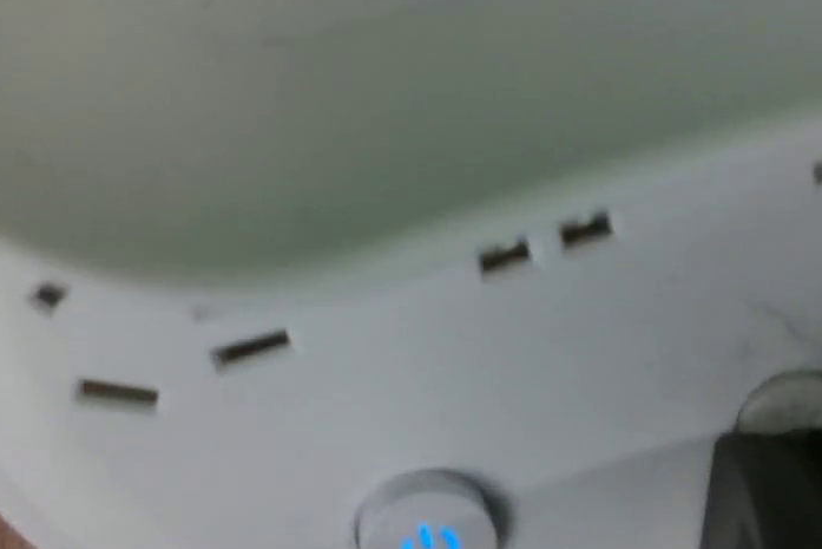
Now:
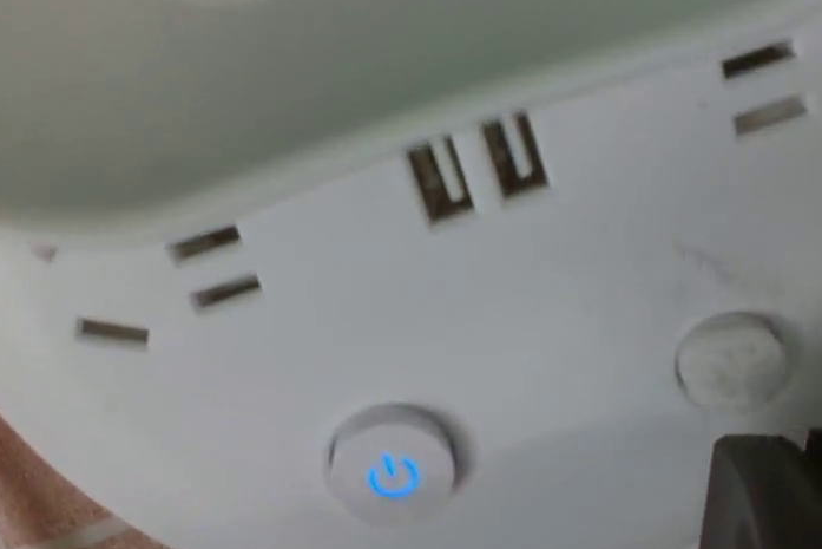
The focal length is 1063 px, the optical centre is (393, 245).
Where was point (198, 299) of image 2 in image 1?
[219, 356]
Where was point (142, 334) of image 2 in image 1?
[150, 395]
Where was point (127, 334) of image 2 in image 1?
[134, 395]
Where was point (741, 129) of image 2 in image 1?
[820, 177]
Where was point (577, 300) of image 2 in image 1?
[636, 358]
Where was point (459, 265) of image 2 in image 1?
[511, 319]
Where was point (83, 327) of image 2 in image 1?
[83, 388]
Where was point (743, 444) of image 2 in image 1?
on the gripper
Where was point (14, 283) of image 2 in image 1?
[4, 339]
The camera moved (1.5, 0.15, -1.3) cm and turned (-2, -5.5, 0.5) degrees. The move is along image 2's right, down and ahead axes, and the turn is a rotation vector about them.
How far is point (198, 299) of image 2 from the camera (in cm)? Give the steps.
Match in image 1: (219, 356)
Lens distortion: small
With the camera's turn undone = (219, 356) rotated by (2, 5.5, -0.5) degrees = (324, 319)
Shift in x = 324 − 198 = 126 px
Pixels from centre = 324 − 393 = -69 px
Depth = (focal length × move right − pixels from centre × move ahead) / shift = (1063 × 1.5 − (-69) × (-1.3)) / 126 = (1594.5 − 89.7) / 126 = 1504.8 / 126 = 11.9 cm
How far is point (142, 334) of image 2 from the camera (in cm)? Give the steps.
Match in image 1: (150, 395)
Lens distortion: small
With the camera's turn undone = (150, 395) rotated by (2, 5.5, -0.5) degrees = (257, 357)
Shift in x = 257 − 142 = 115 px
Pixels from centre = 257 − 393 = -136 px
Depth = (focal length × move right − pixels from centre × move ahead) / shift = (1063 × 1.5 − (-136) × (-1.3)) / 115 = (1594.5 − 176.8) / 115 = 1417.7 / 115 = 12.3 cm
